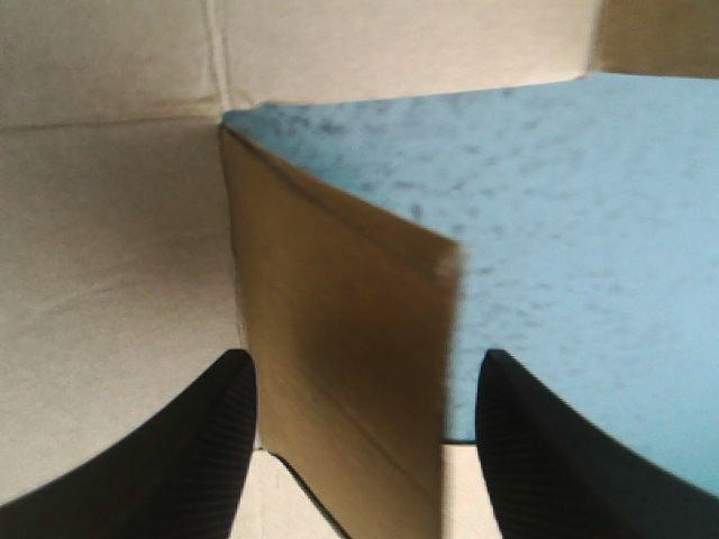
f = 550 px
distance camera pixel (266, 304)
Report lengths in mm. 143 millimeters
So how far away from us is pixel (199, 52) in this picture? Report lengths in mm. 129 millimeters
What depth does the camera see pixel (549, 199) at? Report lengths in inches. 7.1 inches
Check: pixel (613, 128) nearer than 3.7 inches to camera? nope
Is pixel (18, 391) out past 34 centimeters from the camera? nope
